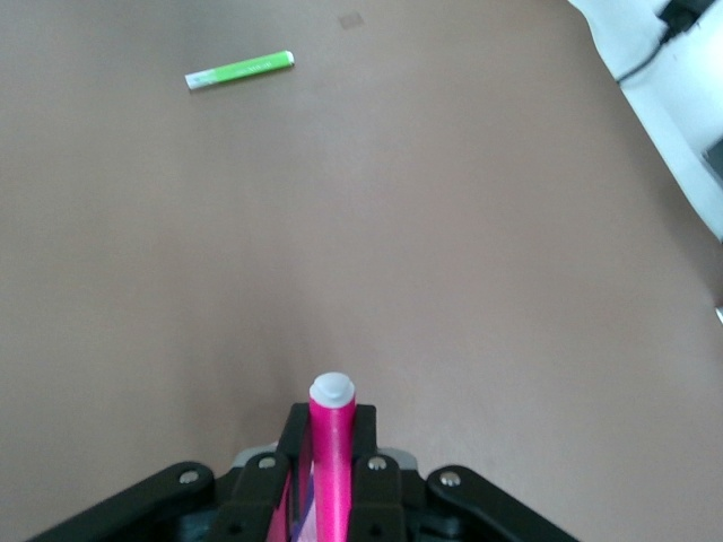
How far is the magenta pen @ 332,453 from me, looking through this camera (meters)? I'd estimate 0.143 m.
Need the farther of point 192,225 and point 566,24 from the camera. That would be point 566,24.
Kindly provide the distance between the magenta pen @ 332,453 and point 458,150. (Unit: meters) It comes to 0.426 m.
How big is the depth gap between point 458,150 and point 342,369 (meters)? 0.085 m more distance.
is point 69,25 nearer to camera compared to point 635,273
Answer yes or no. no
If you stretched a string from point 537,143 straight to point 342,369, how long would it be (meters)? Looks like 0.338 m.
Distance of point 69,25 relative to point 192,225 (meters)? Close to 0.359 m.
